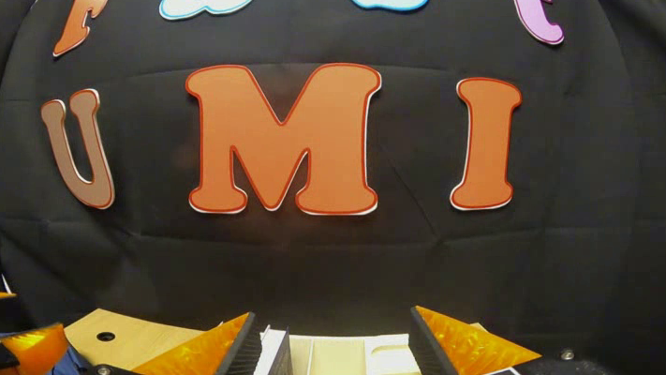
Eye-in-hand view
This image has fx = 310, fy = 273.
> Next: the surface at (225, 115) or the surface at (521, 291), which is closer to the camera?
the surface at (225, 115)
> Next: the surface at (136, 316) or the surface at (429, 70), which is closer to the camera?
the surface at (429, 70)
> what is distance of the surface at (195, 308) to the camera
62.2 cm
> What distance separates the surface at (481, 238) from the camera?
56.2 cm
> Depth to the surface at (491, 242), please.
56.5 cm
